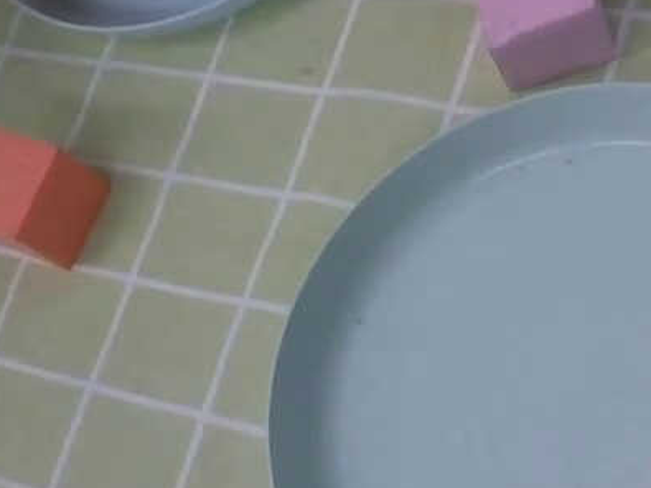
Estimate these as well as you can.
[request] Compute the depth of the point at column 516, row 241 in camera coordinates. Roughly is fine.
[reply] 46 cm or so.
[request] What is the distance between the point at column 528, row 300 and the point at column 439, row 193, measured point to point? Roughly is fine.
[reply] Best guess: 5 cm.
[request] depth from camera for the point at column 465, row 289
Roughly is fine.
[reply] Roughly 46 cm.
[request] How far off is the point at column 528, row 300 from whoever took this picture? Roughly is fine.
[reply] Estimated at 45 cm.
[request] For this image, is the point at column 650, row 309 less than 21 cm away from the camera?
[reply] no
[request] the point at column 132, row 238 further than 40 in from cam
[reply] no
